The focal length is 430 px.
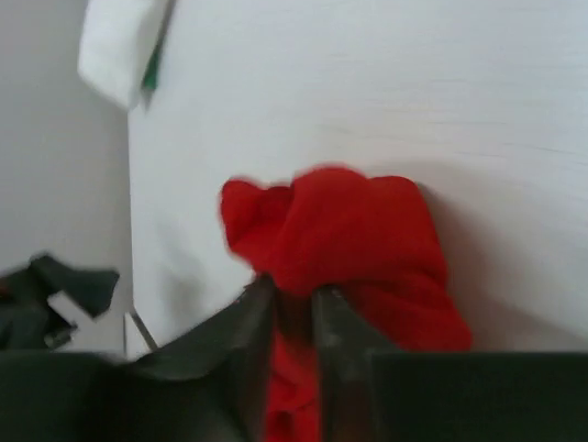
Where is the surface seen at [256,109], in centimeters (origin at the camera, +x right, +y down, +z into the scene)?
(-3.1, -9.4, 36.8)

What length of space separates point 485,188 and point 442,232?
32mm

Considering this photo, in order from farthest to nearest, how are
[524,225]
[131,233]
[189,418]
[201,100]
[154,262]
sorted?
[131,233], [154,262], [201,100], [524,225], [189,418]

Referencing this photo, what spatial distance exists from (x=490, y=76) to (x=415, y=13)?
5.8 cm

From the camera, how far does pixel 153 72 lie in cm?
61.0

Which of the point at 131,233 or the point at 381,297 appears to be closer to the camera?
the point at 381,297

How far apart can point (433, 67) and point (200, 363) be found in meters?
0.189

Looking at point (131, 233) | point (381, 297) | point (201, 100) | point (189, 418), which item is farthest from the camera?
point (131, 233)

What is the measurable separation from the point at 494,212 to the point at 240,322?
136 mm

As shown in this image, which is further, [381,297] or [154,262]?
[154,262]

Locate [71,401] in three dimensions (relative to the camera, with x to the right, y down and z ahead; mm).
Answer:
(-21, 17, 41)

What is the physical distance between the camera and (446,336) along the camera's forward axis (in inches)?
6.51

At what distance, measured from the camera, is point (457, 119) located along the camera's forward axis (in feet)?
0.657

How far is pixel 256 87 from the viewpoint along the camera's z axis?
1.196ft

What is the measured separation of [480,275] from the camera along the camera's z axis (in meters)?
0.196

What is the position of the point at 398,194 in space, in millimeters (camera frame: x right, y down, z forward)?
(46, -12, 190)

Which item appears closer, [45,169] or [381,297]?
[381,297]

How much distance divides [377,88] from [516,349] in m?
0.153

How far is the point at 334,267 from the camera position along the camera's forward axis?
0.138 m

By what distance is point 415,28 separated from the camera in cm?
21.8

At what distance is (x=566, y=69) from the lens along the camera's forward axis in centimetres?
15.8

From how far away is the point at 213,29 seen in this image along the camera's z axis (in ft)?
1.405

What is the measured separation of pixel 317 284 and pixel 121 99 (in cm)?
58.6
